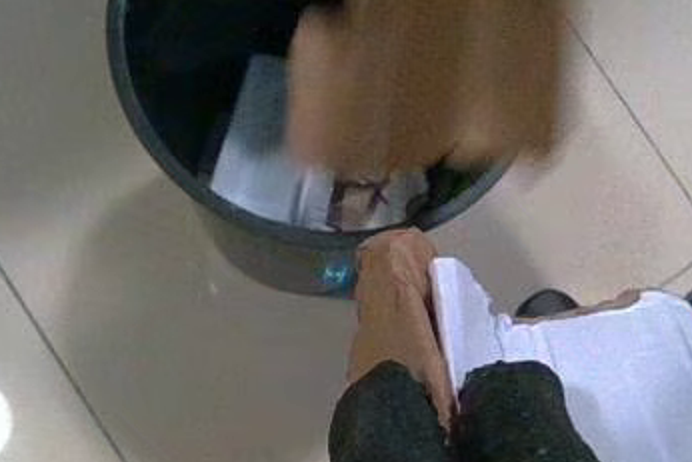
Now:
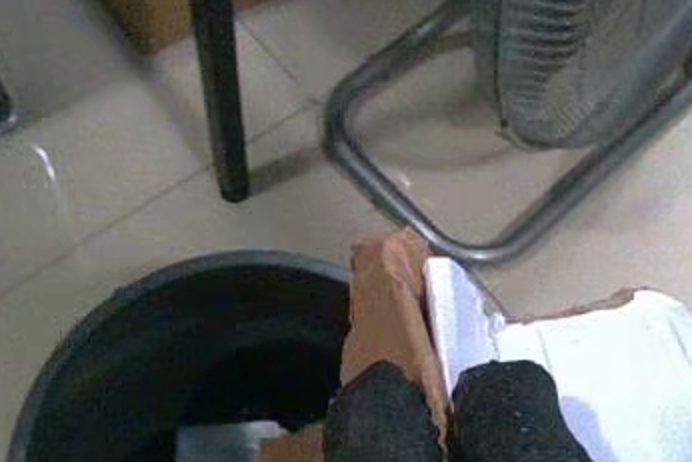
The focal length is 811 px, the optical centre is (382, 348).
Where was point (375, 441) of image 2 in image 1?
on the gripper
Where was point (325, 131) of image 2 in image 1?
out of view
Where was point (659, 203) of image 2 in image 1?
out of view
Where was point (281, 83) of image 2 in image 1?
out of view
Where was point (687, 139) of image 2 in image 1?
out of view
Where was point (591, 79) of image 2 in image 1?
out of view
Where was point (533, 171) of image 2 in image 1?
out of view
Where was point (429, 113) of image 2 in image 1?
out of view
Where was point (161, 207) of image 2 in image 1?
out of view
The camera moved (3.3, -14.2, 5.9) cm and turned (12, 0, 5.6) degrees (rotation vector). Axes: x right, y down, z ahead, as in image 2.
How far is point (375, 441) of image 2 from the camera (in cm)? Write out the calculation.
In image 1: it moves with the camera, so can't triangulate
Estimated depth ≈ 7.5 cm
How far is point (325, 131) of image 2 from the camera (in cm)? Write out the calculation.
In image 1: out of view, so can't triangulate
Estimated depth ≈ 80.2 cm
